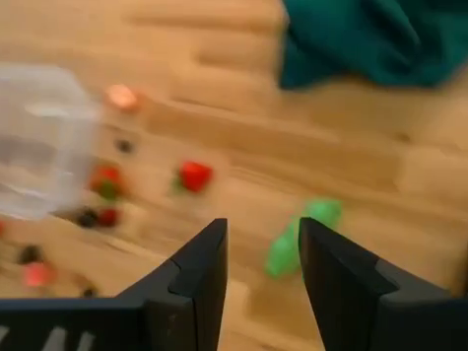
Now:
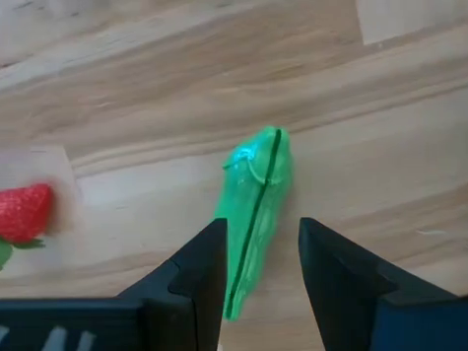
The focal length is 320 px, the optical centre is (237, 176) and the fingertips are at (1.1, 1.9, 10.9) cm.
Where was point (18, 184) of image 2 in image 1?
[196, 161]
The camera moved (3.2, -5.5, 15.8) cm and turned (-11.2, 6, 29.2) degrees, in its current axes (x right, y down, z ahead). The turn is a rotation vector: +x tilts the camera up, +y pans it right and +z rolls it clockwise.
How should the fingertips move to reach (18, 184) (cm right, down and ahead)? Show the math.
In image 1: (196, 161)
Lens distortion: small
Corrected for the turn = (196, 161) rotated by (11.2, -6, -29.2) degrees = (143, 131)
Parallax in x = 143 - 18 = 125 px
Pixels from centre = 143 - 237 = -94 px
Depth = (focal length * move right - pixels from centre * move ahead) / parallax = (320 * 3.2 - (-94) * 15.8) / 125 = (1024 - (-1485.2)) / 125 = 2509.2 / 125 = 20.1 cm
Right of the camera = (x - centre x) * depth / focal length = (18 - 237) * 20.1 / 320 = -13.8 cm
Down from the camera = (y - centre y) * depth / focal length = (184 - 176) * 20.1 / 320 = 0.5 cm
Offset = (right, down, depth) - fingertips = (-13.8, 0.5, 20.1) - (1.1, 1.9, 10.9) = (-14.9, -1.4, 9.2) cm
Between the fingers? no
